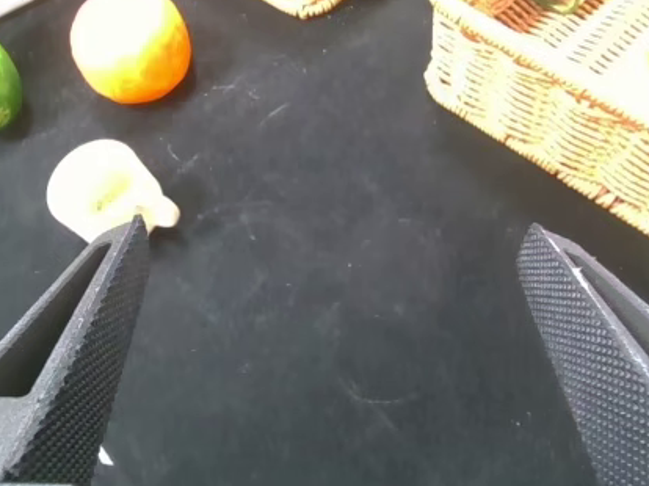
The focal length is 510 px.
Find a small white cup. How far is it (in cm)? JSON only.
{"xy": [102, 188], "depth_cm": 27.6}
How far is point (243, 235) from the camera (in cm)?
29.1
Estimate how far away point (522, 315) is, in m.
0.244
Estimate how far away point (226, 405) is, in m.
0.257
